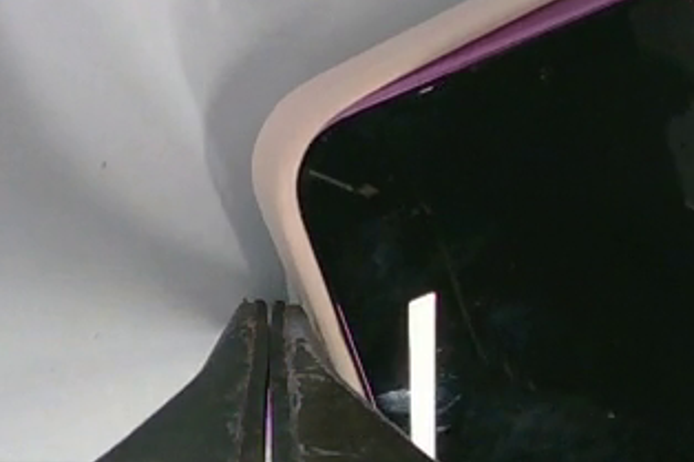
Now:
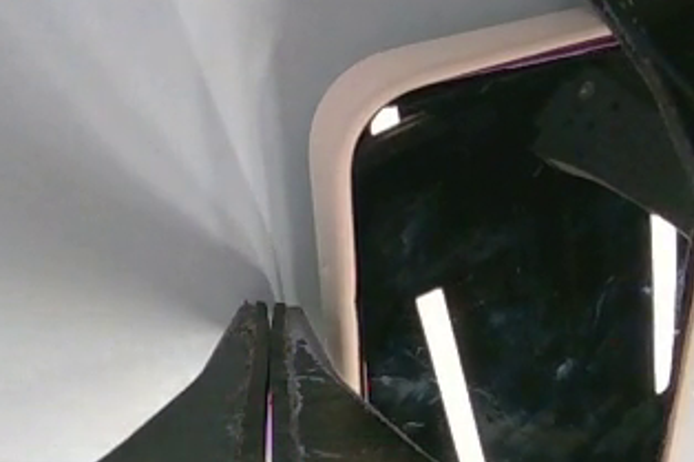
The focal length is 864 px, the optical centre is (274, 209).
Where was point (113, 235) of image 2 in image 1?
[345, 59]
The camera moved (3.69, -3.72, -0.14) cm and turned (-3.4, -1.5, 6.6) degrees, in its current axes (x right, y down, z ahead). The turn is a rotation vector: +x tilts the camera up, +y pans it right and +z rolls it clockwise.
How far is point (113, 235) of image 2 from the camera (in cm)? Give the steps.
In image 1: (345, 59)
Lens distortion: small
With the camera's turn undone = (345, 59) rotated by (3.4, 1.5, -6.6) degrees = (348, -3)
Shift in y = -3 - 235 = -238 px
Pixels from centre = -3 - 209 = -212 px
Depth = (focal length · move down - pixels from centre · move ahead) / shift = (864 · (-3.72) - (-212) · (-0.14)) / (-238) = (-3214.08 - 29.68) / (-238) = -3243.76 / (-238) = 13.6 cm
